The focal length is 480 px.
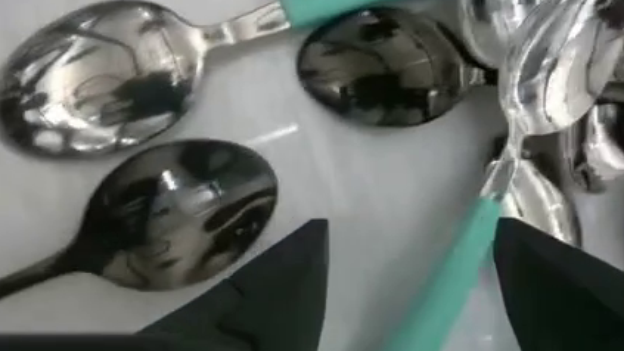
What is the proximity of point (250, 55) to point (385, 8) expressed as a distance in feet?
0.15

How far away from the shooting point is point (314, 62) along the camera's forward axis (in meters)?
0.15

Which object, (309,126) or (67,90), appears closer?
(67,90)

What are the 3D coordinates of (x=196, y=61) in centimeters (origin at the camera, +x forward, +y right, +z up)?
(14.3, -3.3, 3.4)

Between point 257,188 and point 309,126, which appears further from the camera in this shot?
point 309,126

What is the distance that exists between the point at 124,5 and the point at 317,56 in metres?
0.06

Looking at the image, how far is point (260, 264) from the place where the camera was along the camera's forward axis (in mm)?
81

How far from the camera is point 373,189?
0.524 ft

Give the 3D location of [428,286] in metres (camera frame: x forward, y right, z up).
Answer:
(0.150, 0.037, -0.035)

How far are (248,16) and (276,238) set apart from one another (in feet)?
0.22

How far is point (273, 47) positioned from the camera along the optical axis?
0.506 feet

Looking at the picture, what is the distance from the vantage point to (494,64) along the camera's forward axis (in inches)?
5.96

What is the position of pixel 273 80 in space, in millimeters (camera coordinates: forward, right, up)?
(154, -12, 31)

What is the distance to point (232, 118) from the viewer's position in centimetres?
15.1

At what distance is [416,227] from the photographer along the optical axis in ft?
0.53

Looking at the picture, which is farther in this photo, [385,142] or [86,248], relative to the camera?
[385,142]

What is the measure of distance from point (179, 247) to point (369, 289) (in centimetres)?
6.3

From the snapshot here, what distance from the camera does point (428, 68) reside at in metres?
0.15

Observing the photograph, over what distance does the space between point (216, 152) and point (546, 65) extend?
0.341 ft

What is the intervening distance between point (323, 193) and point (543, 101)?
0.08m

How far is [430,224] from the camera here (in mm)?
163
